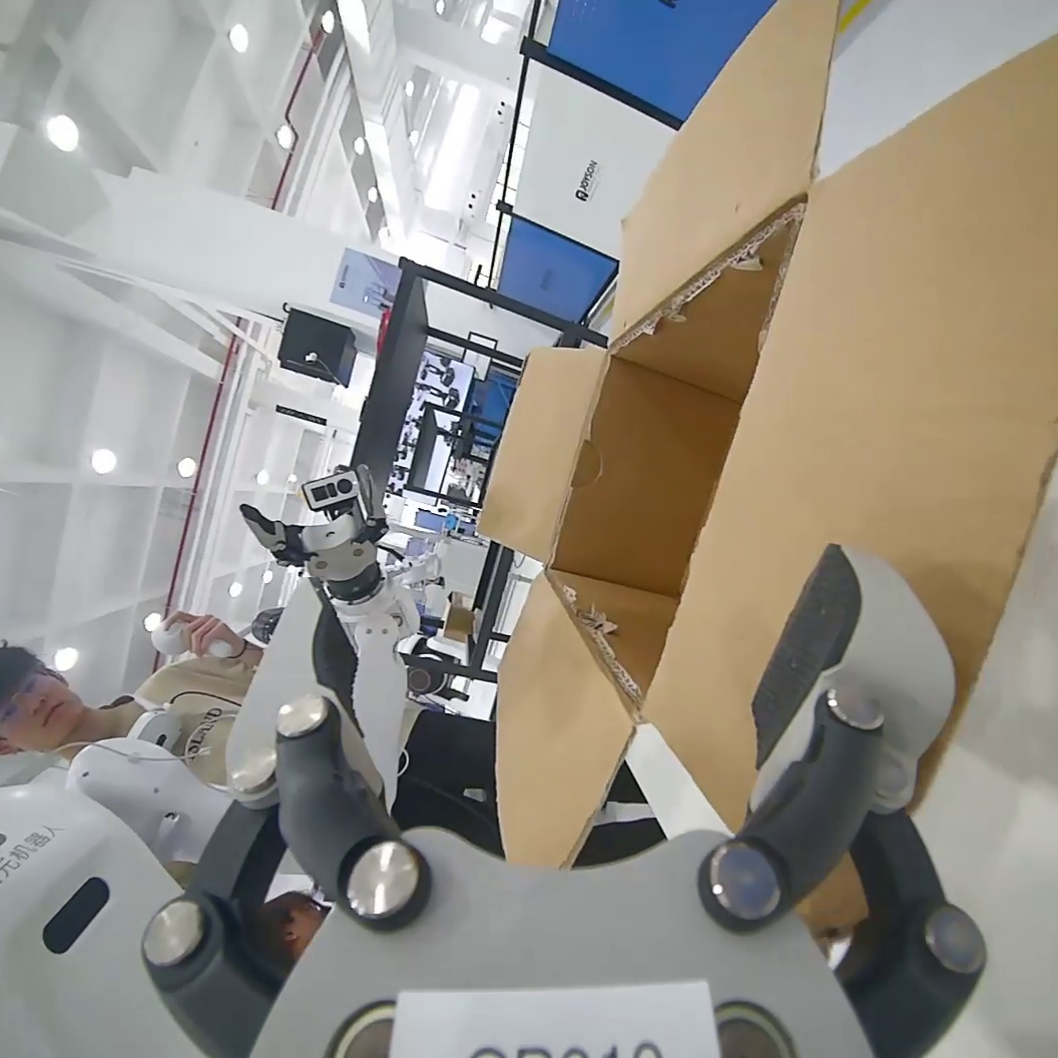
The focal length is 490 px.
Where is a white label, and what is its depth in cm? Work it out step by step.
Pixel: (634, 1019)
Opposite edges: (395, 1019), (713, 1019)
Size in the image = 713 - 395 = 318 px
Physical size ~ 3.4 cm
Distance = focal length * physical size / size in the image = 490 * 3.4 / 318 = 5.2 cm
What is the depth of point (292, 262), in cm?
386.4
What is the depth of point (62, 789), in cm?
41.3
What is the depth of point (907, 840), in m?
0.080
